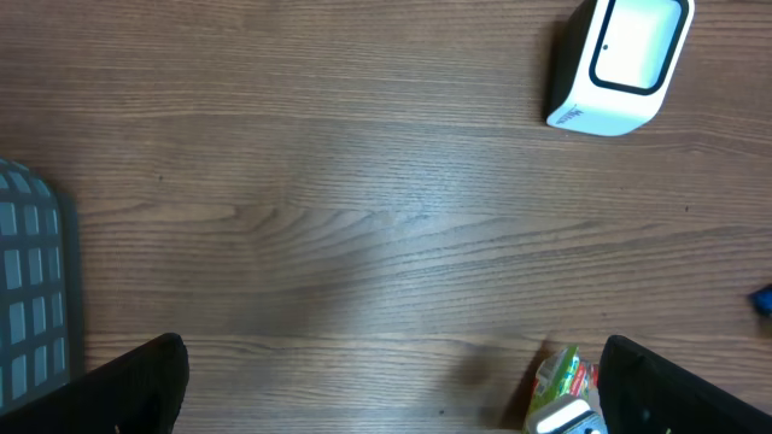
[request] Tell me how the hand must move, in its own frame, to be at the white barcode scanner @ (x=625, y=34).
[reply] Right: 20.6cm; up: 6.8cm; forward: 30.3cm
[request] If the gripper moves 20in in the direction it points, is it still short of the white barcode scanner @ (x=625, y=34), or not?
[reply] No
